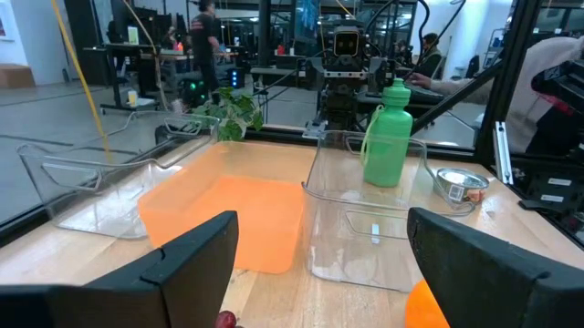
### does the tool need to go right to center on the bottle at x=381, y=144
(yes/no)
Yes

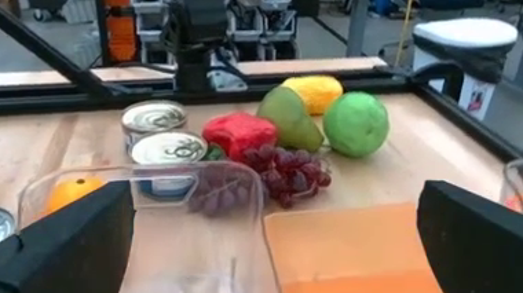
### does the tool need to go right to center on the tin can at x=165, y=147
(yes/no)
No

